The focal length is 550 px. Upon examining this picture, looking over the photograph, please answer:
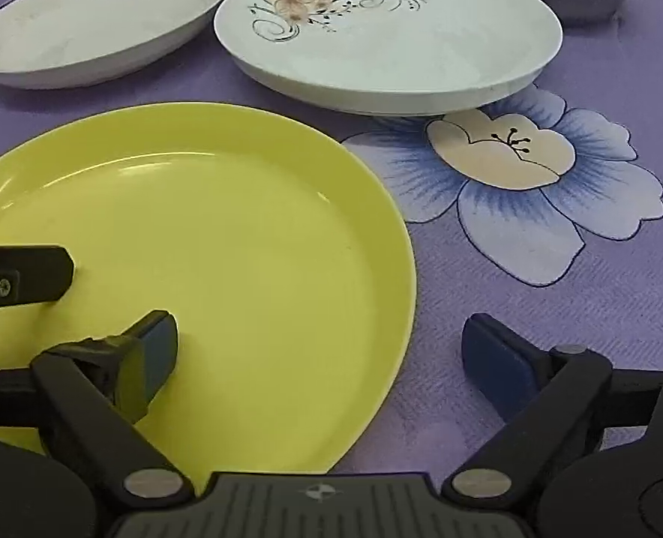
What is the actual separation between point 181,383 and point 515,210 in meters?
0.13

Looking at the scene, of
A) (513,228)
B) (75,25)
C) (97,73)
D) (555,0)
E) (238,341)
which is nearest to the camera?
(238,341)

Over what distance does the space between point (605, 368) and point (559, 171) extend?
5.84 inches

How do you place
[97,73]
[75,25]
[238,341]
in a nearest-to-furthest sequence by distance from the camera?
[238,341]
[97,73]
[75,25]

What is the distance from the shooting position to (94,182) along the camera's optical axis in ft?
0.71

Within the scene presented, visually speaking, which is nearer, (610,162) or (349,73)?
(610,162)

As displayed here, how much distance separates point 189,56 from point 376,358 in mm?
224

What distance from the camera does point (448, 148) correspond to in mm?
230

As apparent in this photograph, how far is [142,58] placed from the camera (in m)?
0.26

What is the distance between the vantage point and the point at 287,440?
0.14m

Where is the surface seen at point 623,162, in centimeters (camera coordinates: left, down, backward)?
(-12.9, -4.3, -21.9)

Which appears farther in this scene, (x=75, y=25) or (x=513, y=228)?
(x=75, y=25)

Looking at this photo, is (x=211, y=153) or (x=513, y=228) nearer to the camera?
(x=513, y=228)

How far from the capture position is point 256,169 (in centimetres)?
21.5

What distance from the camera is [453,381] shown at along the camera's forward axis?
156 mm

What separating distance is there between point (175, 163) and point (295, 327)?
9.7cm

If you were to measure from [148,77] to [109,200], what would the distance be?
103mm

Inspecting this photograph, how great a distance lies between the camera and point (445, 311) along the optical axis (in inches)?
6.80

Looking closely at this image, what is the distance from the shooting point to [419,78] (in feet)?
0.87

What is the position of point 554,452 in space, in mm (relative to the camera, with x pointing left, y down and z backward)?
(-29, 25, -67)

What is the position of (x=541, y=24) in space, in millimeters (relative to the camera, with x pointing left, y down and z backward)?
(-111, -124, -257)

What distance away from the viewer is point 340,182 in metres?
0.19
